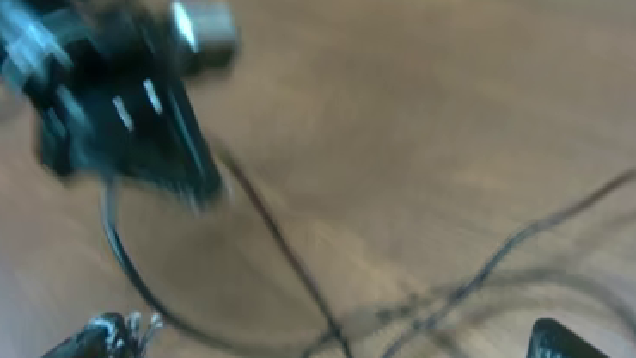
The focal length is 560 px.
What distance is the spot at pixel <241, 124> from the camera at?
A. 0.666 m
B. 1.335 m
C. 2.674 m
A. 0.666 m
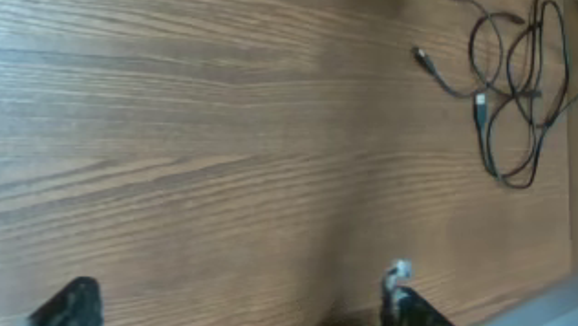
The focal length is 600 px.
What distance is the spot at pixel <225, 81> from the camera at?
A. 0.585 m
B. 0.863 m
A. 0.585 m
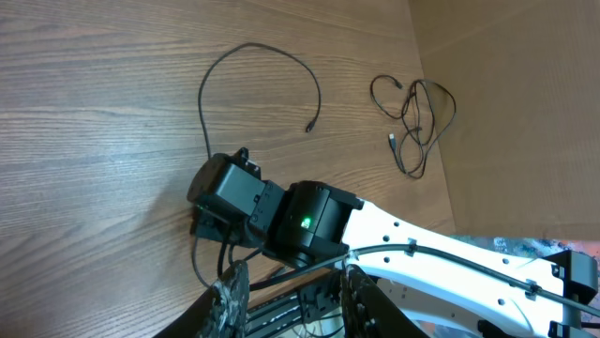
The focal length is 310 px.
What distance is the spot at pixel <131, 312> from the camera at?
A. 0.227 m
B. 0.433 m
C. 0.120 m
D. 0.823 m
B. 0.433 m
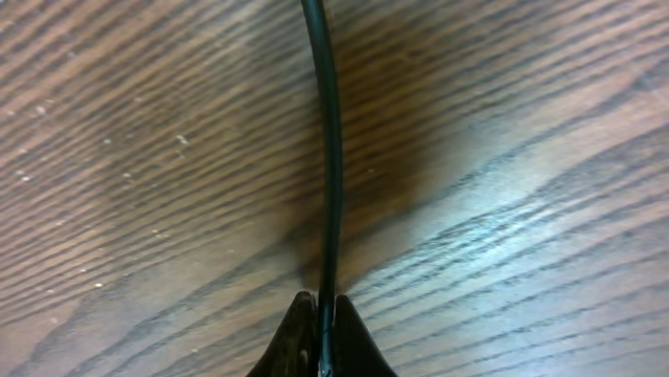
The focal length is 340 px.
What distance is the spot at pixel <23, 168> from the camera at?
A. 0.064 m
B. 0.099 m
B. 0.099 m
